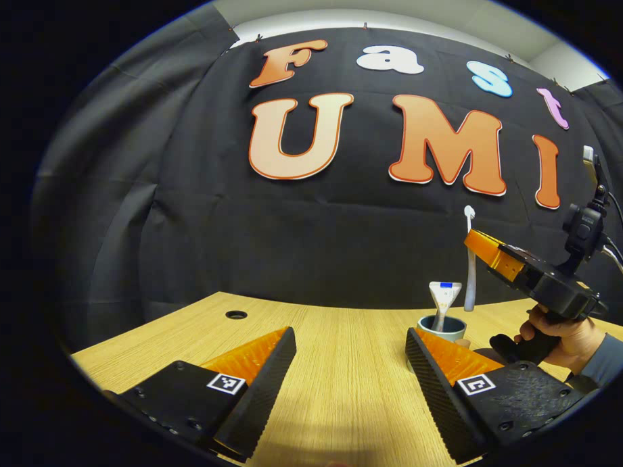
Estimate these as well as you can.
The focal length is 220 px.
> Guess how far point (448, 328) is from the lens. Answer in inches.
I'd estimate 11.1in.
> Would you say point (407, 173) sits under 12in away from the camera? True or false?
False.
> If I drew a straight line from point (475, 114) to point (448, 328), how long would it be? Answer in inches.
About 28.3in apart.
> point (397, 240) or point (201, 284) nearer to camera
Point (397, 240), it seems.
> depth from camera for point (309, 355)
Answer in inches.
The depth is 13.0in.
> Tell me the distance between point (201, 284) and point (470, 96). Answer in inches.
They're about 46.6in apart.
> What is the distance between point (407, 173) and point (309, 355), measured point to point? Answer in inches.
Just about 21.5in.
